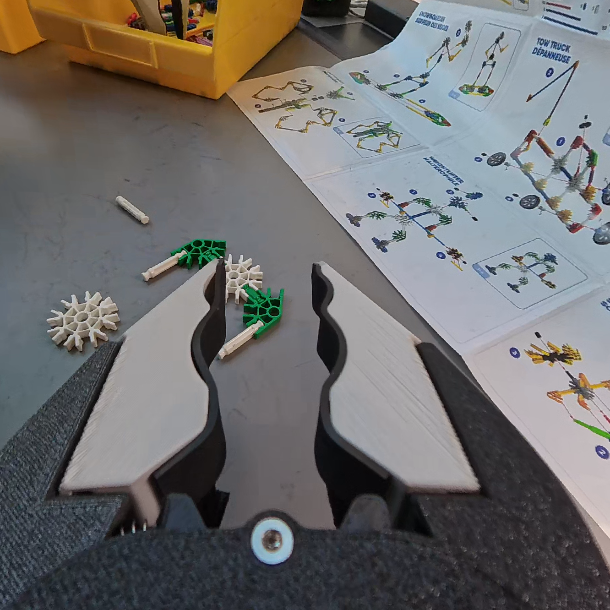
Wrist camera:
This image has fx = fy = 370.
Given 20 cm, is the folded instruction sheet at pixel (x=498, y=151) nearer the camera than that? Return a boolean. false
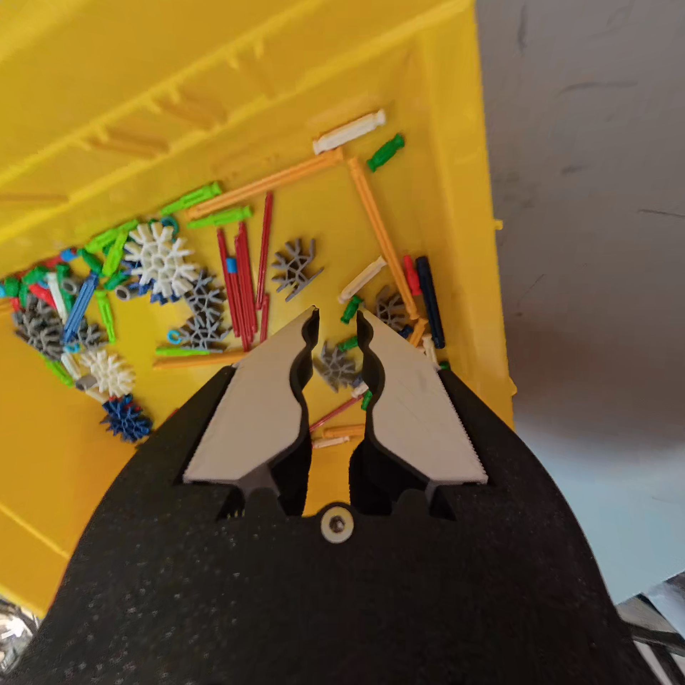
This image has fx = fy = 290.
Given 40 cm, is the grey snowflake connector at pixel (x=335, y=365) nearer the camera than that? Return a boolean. true
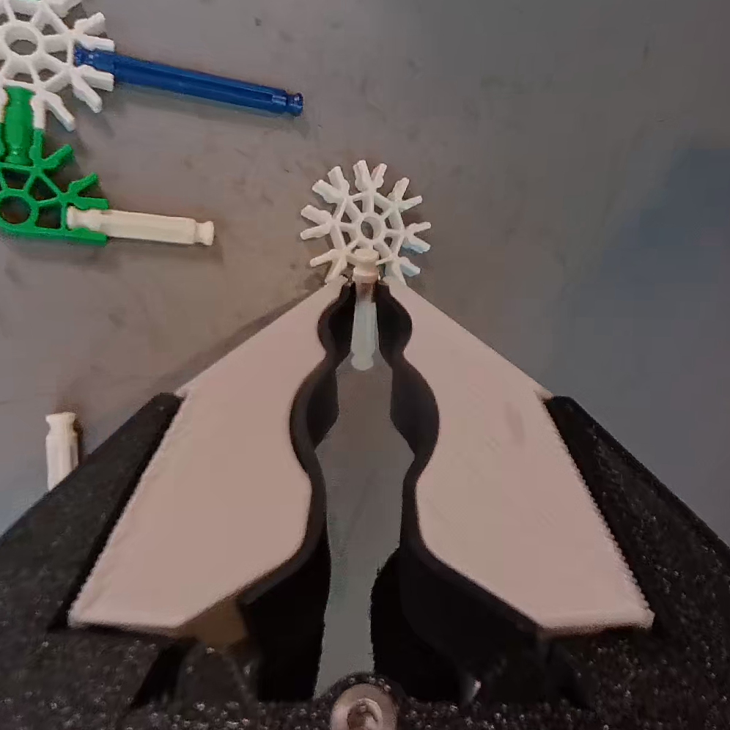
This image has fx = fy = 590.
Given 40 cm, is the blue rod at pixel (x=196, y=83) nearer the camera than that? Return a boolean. true
